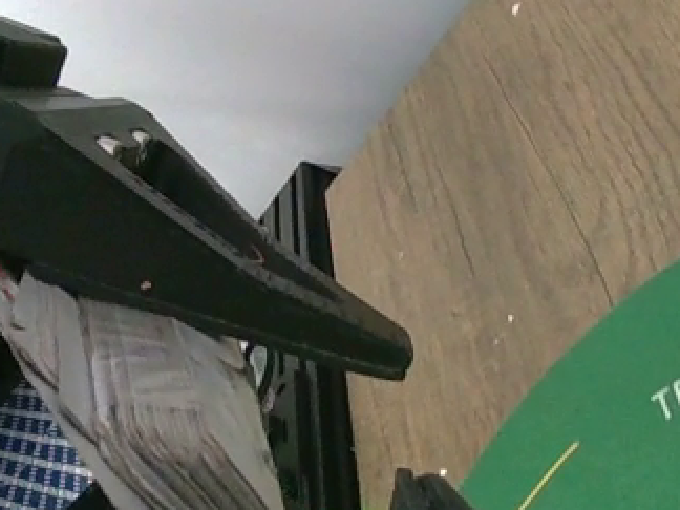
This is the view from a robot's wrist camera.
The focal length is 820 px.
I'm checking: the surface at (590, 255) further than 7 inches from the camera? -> yes
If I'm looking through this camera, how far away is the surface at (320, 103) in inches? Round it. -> 26 inches
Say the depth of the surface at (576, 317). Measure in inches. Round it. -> 14 inches
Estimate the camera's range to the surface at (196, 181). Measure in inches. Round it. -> 6 inches
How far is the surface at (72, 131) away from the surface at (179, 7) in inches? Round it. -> 20 inches
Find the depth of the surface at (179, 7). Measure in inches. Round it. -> 23 inches
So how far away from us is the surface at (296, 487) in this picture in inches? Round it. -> 19 inches
